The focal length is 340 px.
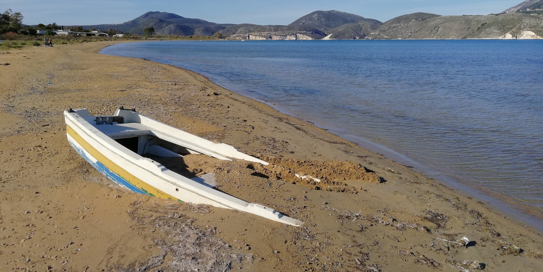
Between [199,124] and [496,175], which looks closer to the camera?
[496,175]

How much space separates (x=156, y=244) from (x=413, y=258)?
3063 millimetres

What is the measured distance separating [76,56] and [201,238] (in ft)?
104

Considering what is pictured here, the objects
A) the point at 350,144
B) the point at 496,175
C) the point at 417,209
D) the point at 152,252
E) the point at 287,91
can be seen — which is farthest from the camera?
the point at 287,91

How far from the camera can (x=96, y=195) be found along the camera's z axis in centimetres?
548

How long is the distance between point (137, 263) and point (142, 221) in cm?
92

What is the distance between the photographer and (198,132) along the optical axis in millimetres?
8828

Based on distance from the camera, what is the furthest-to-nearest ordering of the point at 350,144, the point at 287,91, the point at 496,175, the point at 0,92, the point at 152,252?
the point at 287,91, the point at 0,92, the point at 350,144, the point at 496,175, the point at 152,252

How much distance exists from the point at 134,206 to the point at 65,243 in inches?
41.2

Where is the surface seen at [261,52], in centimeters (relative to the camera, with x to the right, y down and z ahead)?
(-193, -1564, 6388)

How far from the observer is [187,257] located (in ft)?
12.4

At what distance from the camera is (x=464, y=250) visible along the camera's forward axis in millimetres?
4387

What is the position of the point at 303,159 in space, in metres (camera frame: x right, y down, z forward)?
(0.69, 0.51, 7.30)

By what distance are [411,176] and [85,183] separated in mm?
6166

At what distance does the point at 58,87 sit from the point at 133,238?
12.8 metres

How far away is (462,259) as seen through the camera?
417cm

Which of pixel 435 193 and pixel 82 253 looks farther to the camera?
pixel 435 193

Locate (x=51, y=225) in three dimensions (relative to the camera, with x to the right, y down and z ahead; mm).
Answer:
(-2907, 1184, 4508)

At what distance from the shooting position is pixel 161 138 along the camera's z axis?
23.6 feet

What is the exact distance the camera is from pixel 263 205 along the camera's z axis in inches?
193

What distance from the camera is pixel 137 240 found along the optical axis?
4145 mm

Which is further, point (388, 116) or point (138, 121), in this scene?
point (388, 116)

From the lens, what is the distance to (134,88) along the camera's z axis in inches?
592
